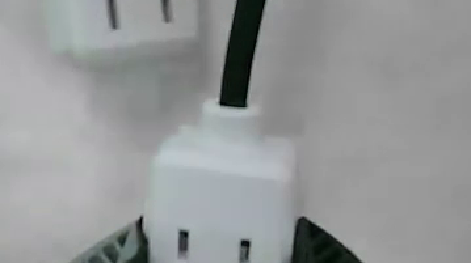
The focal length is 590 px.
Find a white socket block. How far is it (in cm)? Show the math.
Position in the image: (219, 189)
Edge pixels: (144, 227), (291, 246)
Apparent size = sqrt((291 - 144)^2 + (246 - 227)^2) = 148 px
Actual size ≈ 2.8 cm
Depth = focal length * actual size / apparent size = 590 * 2.8 / 148 = 11.2 cm
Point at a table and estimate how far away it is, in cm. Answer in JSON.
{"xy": [462, 17], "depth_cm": 13.4}
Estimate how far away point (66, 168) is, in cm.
15.6
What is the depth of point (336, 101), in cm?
14.2
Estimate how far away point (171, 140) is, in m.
0.11
